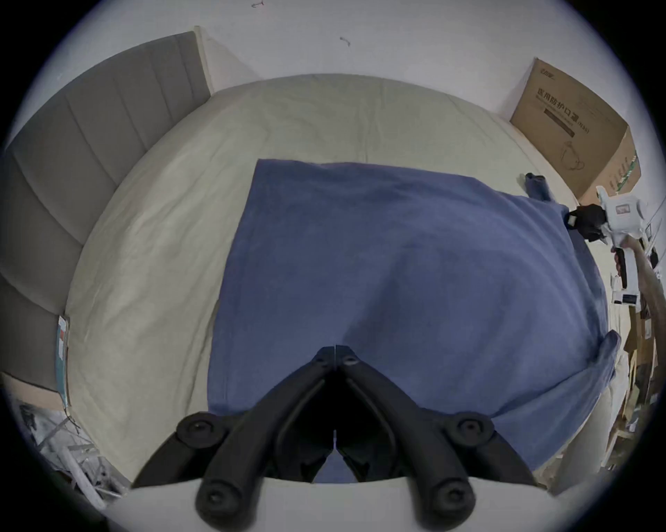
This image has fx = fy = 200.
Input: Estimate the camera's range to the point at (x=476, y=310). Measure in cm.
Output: 15
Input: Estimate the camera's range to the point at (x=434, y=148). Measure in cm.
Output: 26
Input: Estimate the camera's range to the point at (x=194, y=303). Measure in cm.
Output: 14
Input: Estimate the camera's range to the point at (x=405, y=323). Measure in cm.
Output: 14
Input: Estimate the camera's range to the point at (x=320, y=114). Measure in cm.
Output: 30
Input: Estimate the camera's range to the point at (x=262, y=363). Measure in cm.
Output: 13
